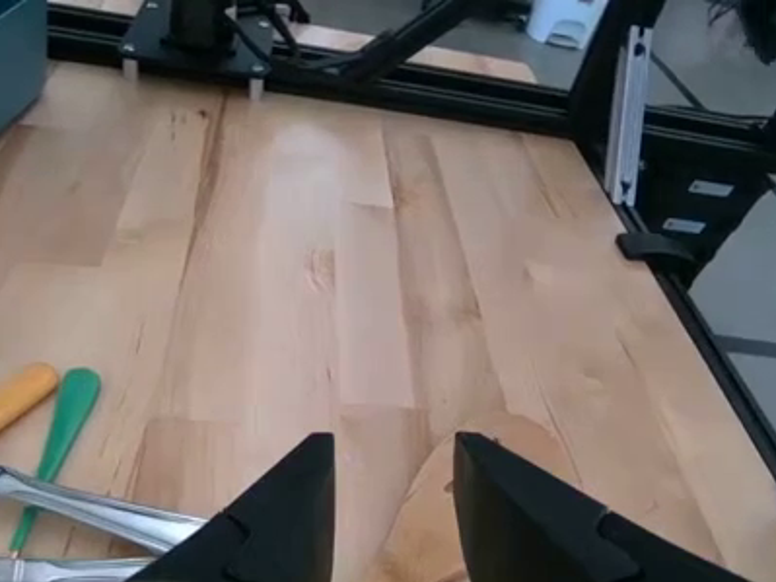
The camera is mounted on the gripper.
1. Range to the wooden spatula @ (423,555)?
Approximately 10.7 inches.
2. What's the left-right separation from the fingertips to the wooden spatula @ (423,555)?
1.0 inches right to line up with the wooden spatula @ (423,555).
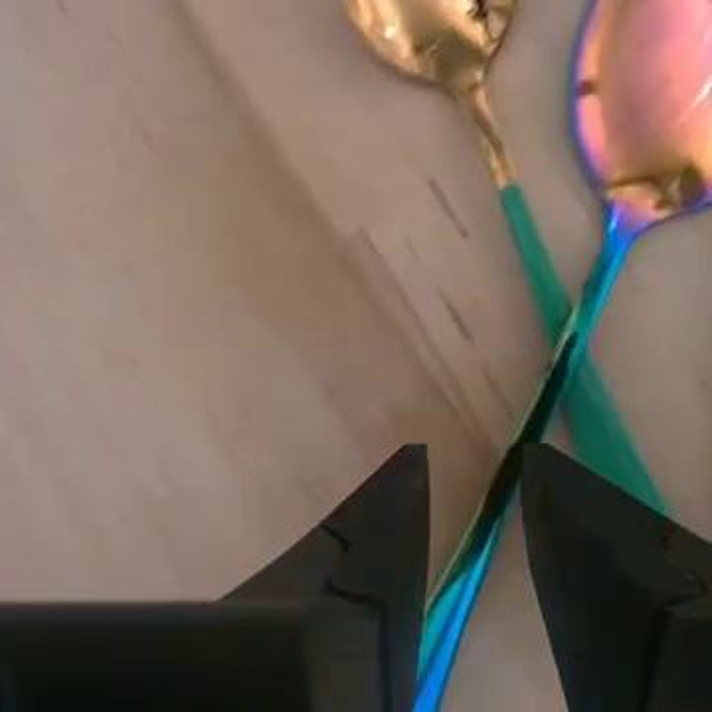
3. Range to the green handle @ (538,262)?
Approximately 4.8 inches.
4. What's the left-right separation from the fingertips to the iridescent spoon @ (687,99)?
1.4 inches right to line up with the iridescent spoon @ (687,99).
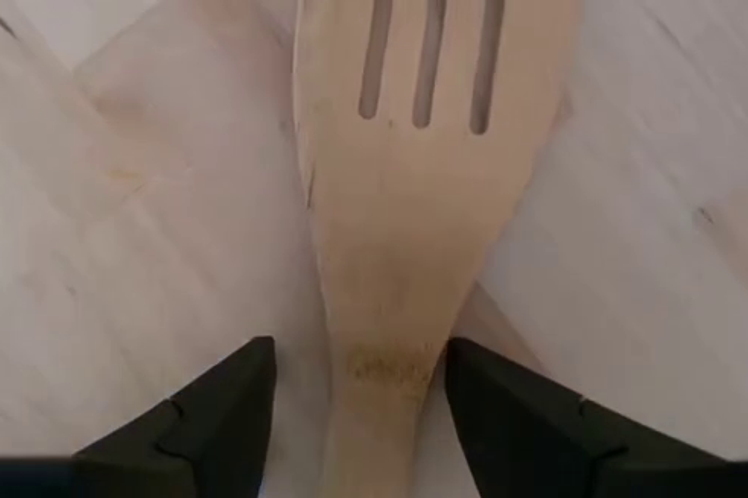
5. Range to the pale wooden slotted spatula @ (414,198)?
Approximately 3.7 inches.
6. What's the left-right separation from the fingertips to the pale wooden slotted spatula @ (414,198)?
0.3 inches right to line up with the pale wooden slotted spatula @ (414,198).
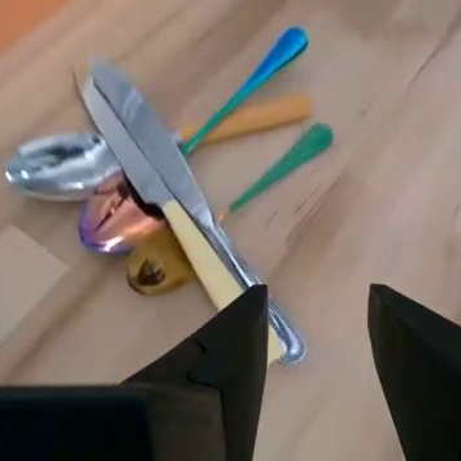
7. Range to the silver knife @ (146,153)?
Approximately 9.7 inches.
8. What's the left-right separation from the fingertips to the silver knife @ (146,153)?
3.6 inches left to line up with the silver knife @ (146,153).
